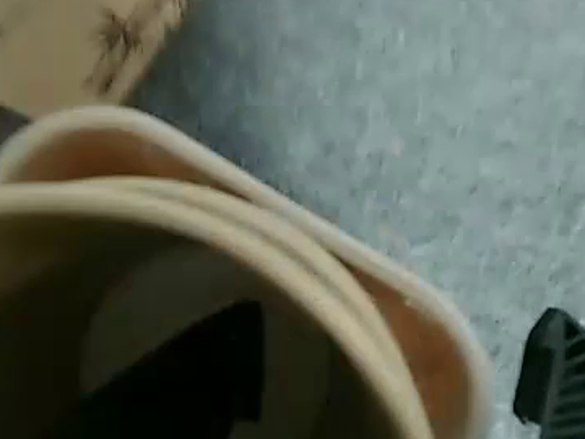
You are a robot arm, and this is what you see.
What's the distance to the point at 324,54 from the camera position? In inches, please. 10.6 inches
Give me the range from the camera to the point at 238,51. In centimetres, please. 27.0 centimetres
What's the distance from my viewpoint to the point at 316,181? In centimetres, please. 26.4 centimetres
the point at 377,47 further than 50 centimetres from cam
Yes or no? no
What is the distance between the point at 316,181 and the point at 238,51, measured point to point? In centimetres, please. 5.7 centimetres
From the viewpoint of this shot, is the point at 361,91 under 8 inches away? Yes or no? no
